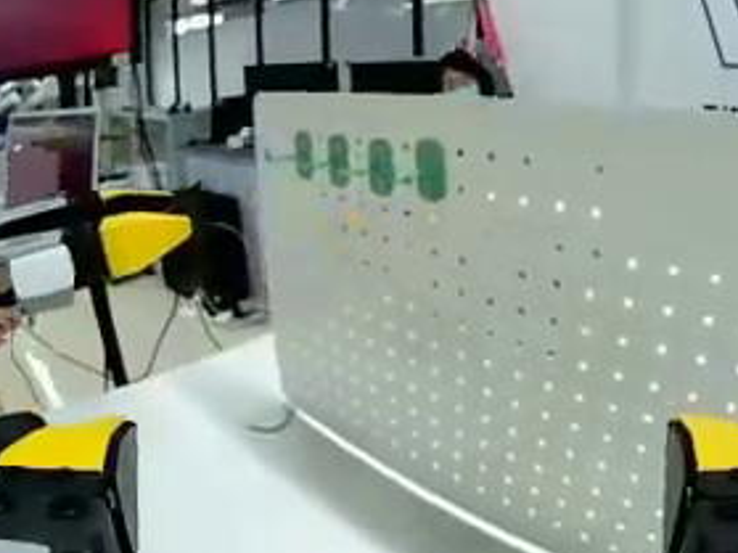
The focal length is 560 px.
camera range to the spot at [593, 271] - 0.320 m
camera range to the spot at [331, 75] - 3.230 m
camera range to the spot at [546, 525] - 0.411 m
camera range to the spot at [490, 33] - 2.538 m
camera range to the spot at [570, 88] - 2.434 m
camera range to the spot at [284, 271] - 0.583 m
